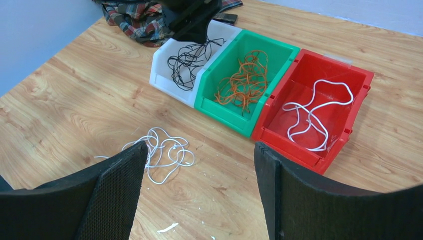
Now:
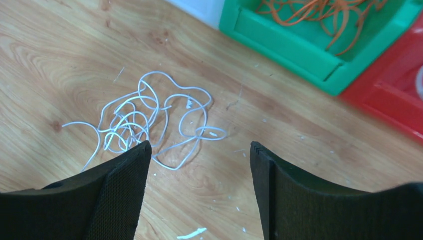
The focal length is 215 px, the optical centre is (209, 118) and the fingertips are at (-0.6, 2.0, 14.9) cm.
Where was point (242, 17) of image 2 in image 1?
[204, 101]
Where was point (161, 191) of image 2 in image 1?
[151, 199]
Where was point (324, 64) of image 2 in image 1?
[240, 121]
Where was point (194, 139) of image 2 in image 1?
[175, 164]
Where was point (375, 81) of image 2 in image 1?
[261, 127]
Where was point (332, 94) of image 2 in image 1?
[248, 136]
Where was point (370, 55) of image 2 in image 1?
[256, 115]
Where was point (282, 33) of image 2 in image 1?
[221, 108]
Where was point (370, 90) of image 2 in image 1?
[260, 131]
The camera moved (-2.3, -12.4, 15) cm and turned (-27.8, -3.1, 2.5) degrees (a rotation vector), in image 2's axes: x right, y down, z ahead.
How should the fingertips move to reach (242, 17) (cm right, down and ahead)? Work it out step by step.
Same point in image 1: (204, 101)
Lens distortion: small
With the camera's turn undone = (204, 101) rotated by (27.8, 3.1, -2.5) degrees = (213, -18)
Shift in y = -18 - 17 = -35 px
Pixels from centre = -18 - 118 = -136 px
Depth = (focal length * move down - pixels from centre * move ahead) / shift = (215 * (-12.4) - (-136) * 15) / (-35) = (-2666 - (-2040)) / (-35) = -626 / (-35) = 17.9 cm
Right of the camera = (x - centre x) * depth / focal length = (242 - 209) * 17.9 / 215 = 2.7 cm
Down from the camera = (y - centre y) * depth / focal length = (17 - 118) * 17.9 / 215 = -8.4 cm
Offset = (right, down, depth) - fingertips = (2.7, -8.4, 17.9) - (-0.6, 2.0, 14.9) = (3.3, -10.4, 3.0) cm
Between the fingers? no
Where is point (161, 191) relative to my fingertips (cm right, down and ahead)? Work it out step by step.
Same point in image 1: (151, 199)
Lens distortion: small
With the camera's turn undone = (151, 199) rotated by (27.8, 3.1, -2.5) degrees = (168, 93)
Shift in y = 93 - 191 = -98 px
Pixels from centre = 93 - 118 = -25 px
Depth = (focal length * move down - pixels from centre * move ahead) / shift = (215 * (-12.4) - (-25) * 15) / (-98) = (-2666 - (-375)) / (-98) = -2291 / (-98) = 23.4 cm
Right of the camera = (x - centre x) * depth / focal length = (161 - 209) * 23.4 / 215 = -5.2 cm
Down from the camera = (y - centre y) * depth / focal length = (191 - 118) * 23.4 / 215 = 7.9 cm
Offset = (right, down, depth) - fingertips = (-5.2, 7.9, 23.4) - (-0.6, 2.0, 14.9) = (-4.6, 5.9, 8.5) cm
Between the fingers? no
